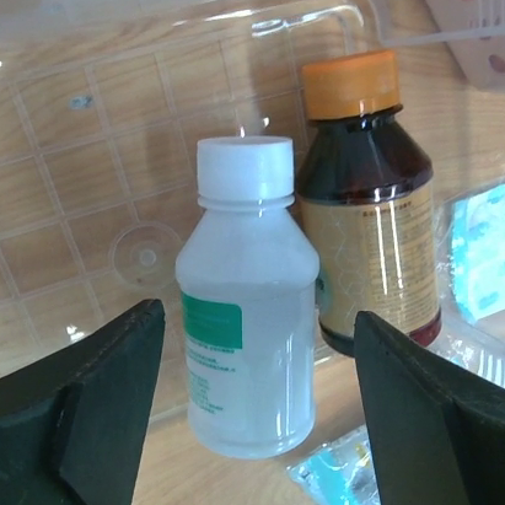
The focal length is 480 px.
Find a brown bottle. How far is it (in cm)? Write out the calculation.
Pixel: (365, 175)
Endpoints: (302, 211), (430, 194)
Apparent size = √((430 − 302)² + (211 − 194)²) = 129 px
Real size ≈ 4.1 cm
Depth = focal length × real size / apparent size = 480 × 4.1 / 129 = 15.3 cm
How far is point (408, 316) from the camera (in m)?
0.162
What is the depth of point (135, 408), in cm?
11.8
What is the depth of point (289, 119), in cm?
17.3
